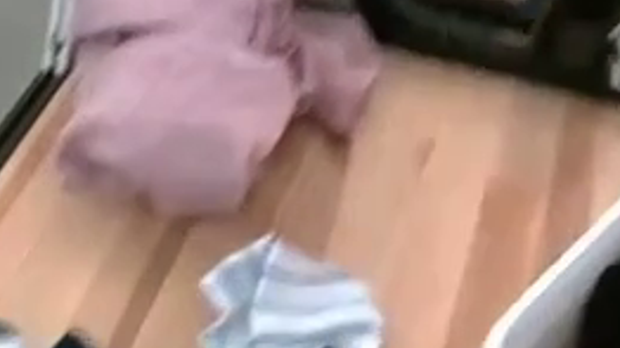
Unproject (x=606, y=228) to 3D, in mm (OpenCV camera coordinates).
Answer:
(100, 18, 253)

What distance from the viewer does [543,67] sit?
1.917 feet

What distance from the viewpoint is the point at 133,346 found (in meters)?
0.46

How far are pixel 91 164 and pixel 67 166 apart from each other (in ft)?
0.05

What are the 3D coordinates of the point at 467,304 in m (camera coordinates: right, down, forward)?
(0.099, 0.082, 0.472)

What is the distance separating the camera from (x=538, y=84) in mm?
593

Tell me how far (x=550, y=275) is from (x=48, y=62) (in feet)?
1.54

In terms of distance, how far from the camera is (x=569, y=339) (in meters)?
0.28

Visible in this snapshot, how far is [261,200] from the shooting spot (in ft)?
1.73

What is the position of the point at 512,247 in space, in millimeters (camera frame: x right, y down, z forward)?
(134, 49, 500)

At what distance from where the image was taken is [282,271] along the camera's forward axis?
1.488ft

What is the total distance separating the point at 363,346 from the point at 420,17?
27.5 centimetres

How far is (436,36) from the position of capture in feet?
1.96

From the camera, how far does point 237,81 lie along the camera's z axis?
0.46m

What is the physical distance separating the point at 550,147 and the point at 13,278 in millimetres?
377

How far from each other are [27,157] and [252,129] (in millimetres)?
190

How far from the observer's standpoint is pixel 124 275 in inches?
19.14

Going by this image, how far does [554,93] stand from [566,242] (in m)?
0.14
